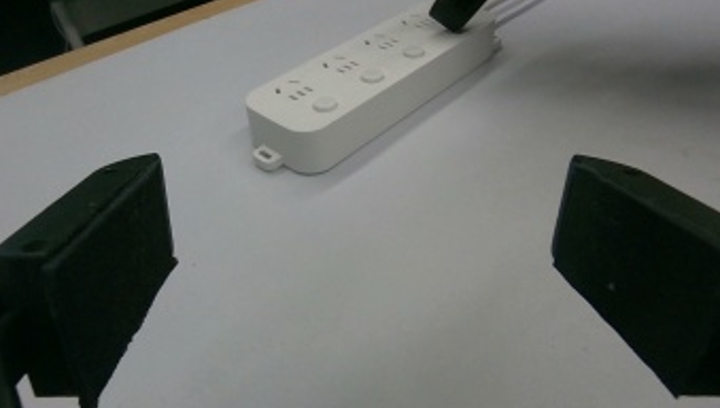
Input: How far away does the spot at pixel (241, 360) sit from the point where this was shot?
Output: roughly 19.2 centimeters
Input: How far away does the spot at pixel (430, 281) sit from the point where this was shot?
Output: roughly 21.7 centimeters
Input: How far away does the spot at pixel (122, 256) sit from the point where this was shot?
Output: roughly 7.7 centimeters
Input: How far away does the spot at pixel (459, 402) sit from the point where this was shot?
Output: roughly 17.6 centimeters
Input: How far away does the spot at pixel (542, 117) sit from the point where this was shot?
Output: roughly 30.7 centimeters
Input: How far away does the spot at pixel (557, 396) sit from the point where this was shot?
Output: roughly 17.6 centimeters
